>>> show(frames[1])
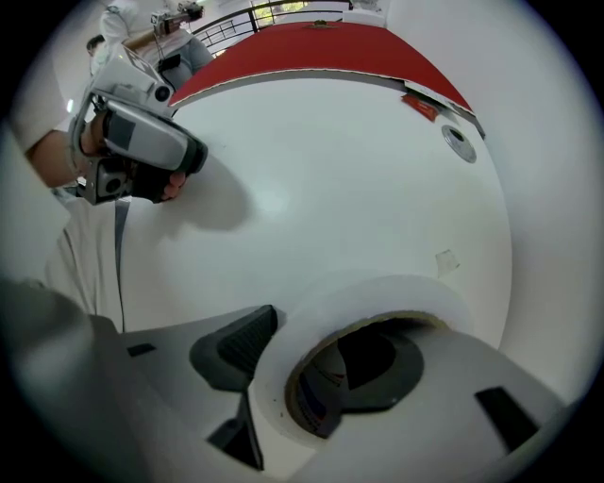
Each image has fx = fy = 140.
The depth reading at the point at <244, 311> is 112 millimetres.
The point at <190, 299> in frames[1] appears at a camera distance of 118 millimetres.
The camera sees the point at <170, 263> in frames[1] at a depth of 126 millimetres.
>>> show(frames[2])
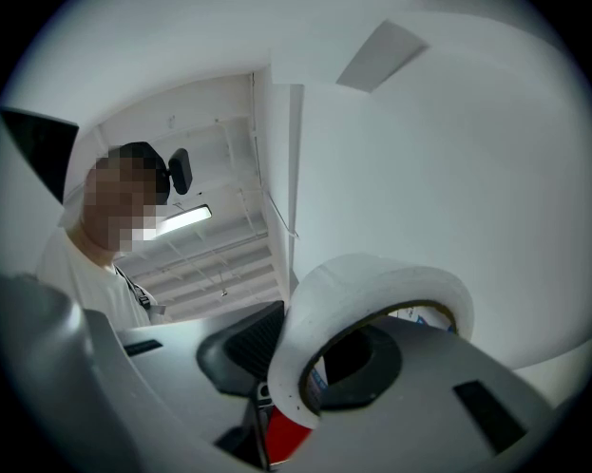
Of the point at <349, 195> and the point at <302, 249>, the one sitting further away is the point at <302, 249>.
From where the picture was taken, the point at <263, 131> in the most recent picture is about 1254 millimetres away.
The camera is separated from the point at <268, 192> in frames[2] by 1949 millimetres.
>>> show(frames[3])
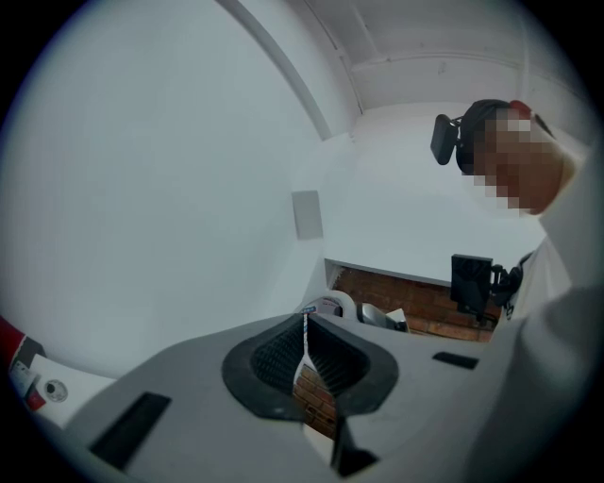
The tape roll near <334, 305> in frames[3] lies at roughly 184 millimetres from the camera.
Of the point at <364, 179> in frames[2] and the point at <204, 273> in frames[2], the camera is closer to the point at <364, 179> in frames[2].
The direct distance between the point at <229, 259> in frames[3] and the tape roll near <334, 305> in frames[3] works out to 423 millimetres.
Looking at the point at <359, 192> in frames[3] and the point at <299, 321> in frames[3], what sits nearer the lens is the point at <299, 321> in frames[3].
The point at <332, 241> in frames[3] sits 672 millimetres from the camera.
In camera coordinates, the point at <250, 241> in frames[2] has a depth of 3158 millimetres.
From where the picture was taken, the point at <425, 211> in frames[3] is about 492 millimetres away.
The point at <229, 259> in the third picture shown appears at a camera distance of 473 millimetres.
